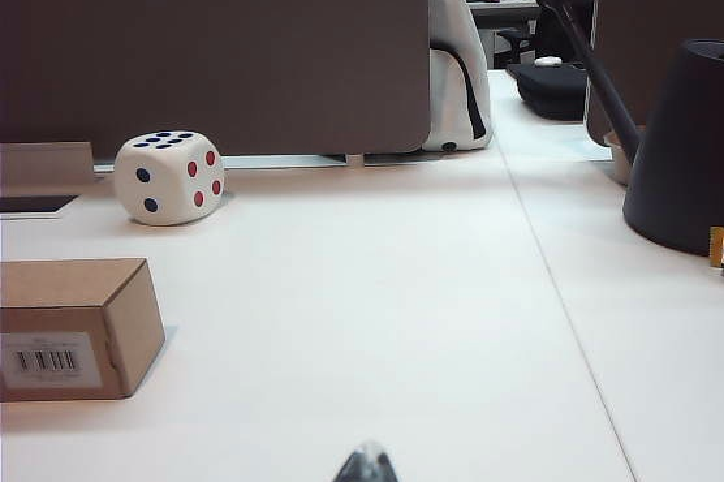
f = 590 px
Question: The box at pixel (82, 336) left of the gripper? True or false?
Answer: True.

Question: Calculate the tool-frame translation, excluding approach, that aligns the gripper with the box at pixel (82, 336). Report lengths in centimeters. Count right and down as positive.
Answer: [-19.8, 16.0]

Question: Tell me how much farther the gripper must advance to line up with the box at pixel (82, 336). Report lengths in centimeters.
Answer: 19.9

